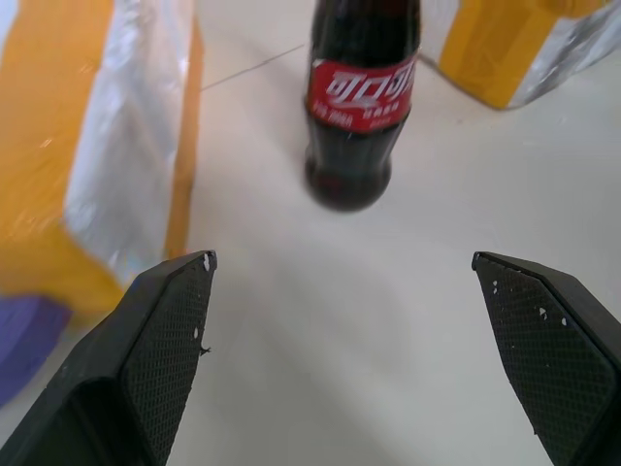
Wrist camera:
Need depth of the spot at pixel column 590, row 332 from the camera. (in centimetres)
6.2 centimetres
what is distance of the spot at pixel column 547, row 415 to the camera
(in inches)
2.8 inches
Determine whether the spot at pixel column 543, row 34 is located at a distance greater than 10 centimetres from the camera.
yes
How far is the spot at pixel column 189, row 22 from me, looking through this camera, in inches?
11.3 inches
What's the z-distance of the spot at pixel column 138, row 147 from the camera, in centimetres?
18.3 centimetres
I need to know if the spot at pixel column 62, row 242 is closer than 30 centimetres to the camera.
yes
